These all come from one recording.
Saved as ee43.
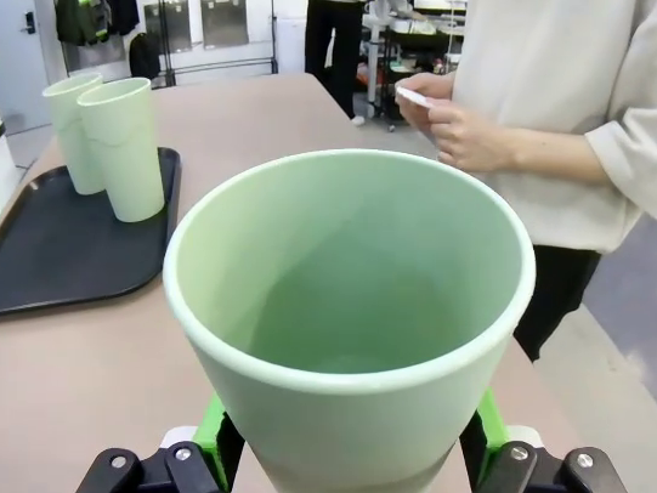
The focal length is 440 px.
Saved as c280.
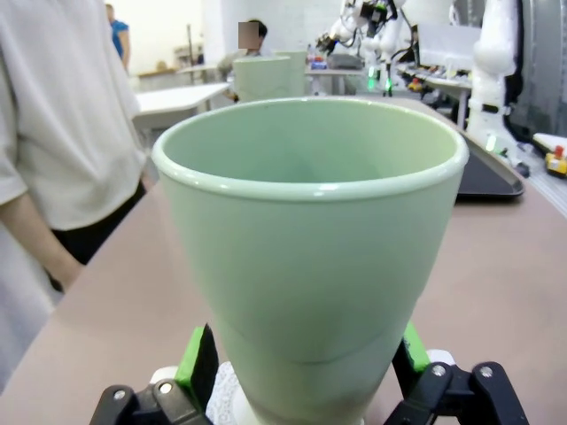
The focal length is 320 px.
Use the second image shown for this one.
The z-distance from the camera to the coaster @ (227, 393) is 17.6 centimeters.
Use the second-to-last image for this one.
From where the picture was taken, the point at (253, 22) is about 372.8 centimeters away.
